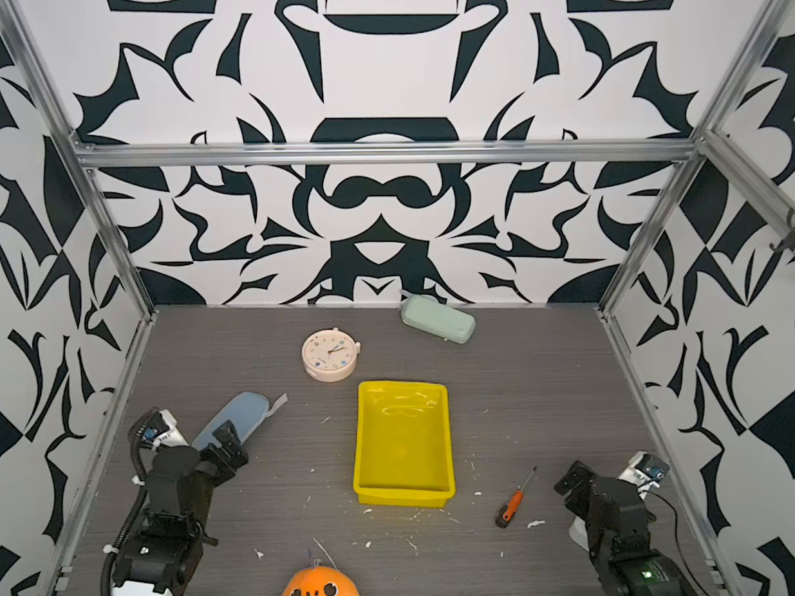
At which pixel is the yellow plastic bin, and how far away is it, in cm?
(403, 447), 99.4 cm
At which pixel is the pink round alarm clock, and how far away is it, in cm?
(330, 355), 110.2 cm
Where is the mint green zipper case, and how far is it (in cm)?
(456, 325), 117.4 cm
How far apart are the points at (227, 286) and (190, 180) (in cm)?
28.8
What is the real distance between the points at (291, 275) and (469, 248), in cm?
43.8
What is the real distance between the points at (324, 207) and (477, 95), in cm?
37.6
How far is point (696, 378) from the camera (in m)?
0.962
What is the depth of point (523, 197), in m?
1.056
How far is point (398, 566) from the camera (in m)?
0.853
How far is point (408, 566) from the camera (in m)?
0.846
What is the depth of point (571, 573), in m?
0.824
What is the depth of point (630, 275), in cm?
117.6
